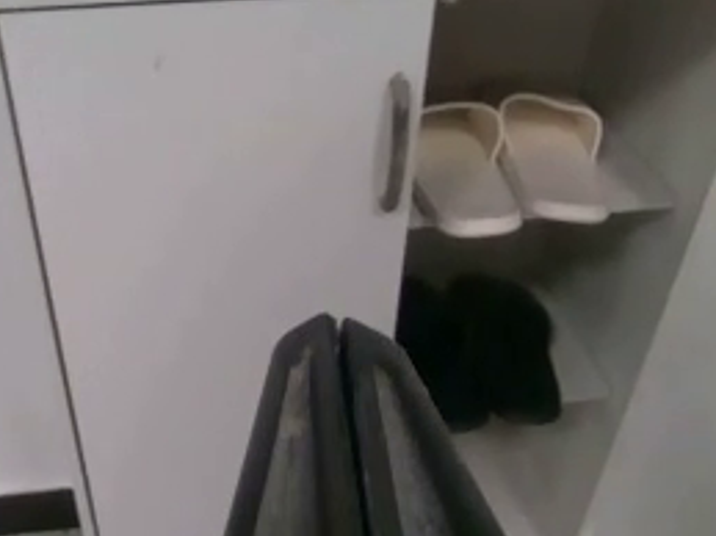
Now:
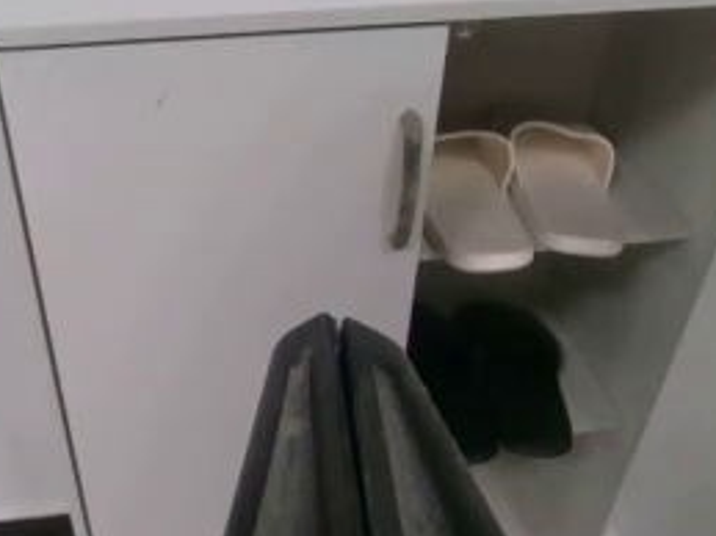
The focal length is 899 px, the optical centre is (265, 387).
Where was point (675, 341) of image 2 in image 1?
[662, 309]
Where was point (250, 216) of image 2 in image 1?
[245, 179]
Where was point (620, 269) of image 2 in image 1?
[608, 239]
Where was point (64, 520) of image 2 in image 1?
[67, 495]
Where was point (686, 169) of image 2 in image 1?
[672, 140]
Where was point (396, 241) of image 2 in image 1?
[386, 204]
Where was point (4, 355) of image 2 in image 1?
[5, 329]
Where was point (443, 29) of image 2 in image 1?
out of view
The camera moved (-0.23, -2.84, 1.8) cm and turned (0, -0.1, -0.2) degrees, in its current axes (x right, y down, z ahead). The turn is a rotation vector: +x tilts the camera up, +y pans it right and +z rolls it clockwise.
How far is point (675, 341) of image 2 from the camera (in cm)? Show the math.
Match in image 1: (662, 309)
Lens distortion: small
Without the rotation = (662, 309) rotated by (0, 0.1, 0.2) degrees = (664, 310)
Shift in y = 310 - 341 = -31 px
Pixels from centre = 310 - 387 = -77 px
Depth = (focal length × move down - pixels from centre × move ahead) / shift = (899 × (-2.84) - (-77) × 1.8) / (-31) = (-2553.16 - (-138.6)) / (-31) = -2414.56 / (-31) = 77.9 cm
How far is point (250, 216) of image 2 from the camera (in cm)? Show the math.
Match in image 1: (245, 179)
Lens distortion: small
Without the rotation = (245, 179) rotated by (0, 0.1, 0.2) degrees = (247, 179)
Shift in y = 179 - 216 = -37 px
Pixels from centre = 179 - 387 = -208 px
Depth = (focal length × move down - pixels from centre × move ahead) / shift = (899 × (-2.84) - (-208) × 1.8) / (-37) = (-2553.16 - (-374.4)) / (-37) = -2178.76 / (-37) = 58.9 cm
